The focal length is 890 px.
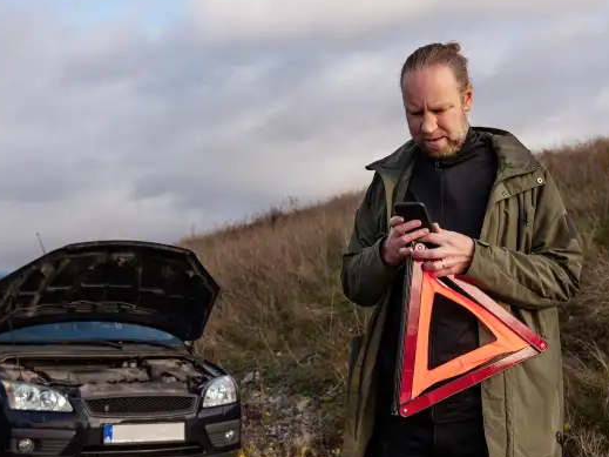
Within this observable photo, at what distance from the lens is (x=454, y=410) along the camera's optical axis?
2457 mm

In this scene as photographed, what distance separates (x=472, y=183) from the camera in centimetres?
256

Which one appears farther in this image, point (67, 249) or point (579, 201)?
point (579, 201)

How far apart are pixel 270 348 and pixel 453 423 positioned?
955 centimetres

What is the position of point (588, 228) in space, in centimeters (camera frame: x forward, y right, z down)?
(1022, 319, 0)

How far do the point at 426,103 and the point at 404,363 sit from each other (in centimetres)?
71

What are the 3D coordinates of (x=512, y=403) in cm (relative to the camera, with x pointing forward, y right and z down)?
(241, 55, 47)

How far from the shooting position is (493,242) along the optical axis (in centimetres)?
250

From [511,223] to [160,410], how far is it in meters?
4.24

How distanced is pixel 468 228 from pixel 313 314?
9089mm

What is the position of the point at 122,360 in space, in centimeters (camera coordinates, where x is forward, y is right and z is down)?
(668, -137, 99)

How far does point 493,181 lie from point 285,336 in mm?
9786

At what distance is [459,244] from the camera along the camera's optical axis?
2.36 metres

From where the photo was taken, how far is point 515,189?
2470 millimetres

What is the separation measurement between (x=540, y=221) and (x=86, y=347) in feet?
16.0

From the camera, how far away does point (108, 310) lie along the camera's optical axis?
715 cm

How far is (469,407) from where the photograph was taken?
245 cm

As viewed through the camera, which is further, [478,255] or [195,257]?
[195,257]

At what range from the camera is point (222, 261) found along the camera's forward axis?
16259 mm

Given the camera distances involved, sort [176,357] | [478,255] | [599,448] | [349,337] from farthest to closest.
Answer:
[349,337], [176,357], [599,448], [478,255]

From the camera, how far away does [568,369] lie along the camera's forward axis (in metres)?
7.34

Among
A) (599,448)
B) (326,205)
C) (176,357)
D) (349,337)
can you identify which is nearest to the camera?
(599,448)

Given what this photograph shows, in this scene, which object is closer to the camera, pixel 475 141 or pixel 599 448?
pixel 475 141
